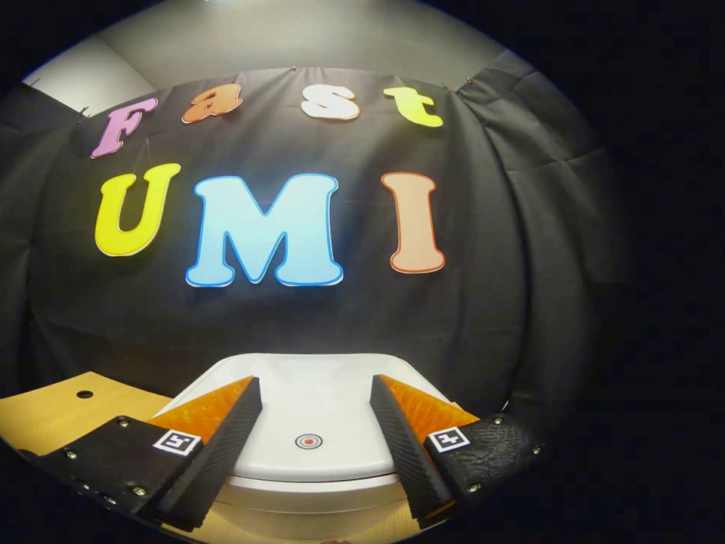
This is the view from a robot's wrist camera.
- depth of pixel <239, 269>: 480 millimeters
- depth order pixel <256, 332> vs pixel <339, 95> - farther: pixel <339, 95>
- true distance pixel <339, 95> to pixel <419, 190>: 485 millimeters
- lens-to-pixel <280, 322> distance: 492 millimeters
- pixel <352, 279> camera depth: 542 millimeters
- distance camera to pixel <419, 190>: 614 millimeters
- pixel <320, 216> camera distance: 537 millimeters
